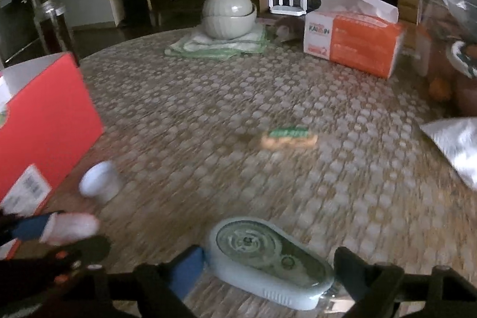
Query: What is the distance between the pale blue correction tape dispenser at <271, 264> and the red box at <39, 127>, measured point to point? [millimetres] Format: JSON
Result: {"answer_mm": 242}
Query: What depth would a depth sensor at the camera report for the table at <350, 171>? [millimetres] Format: JSON
Result: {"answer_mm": 224}
Query: How long is the pale blue correction tape dispenser at <271, 264> in reality? [millimetres] Format: JSON
Result: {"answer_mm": 68}
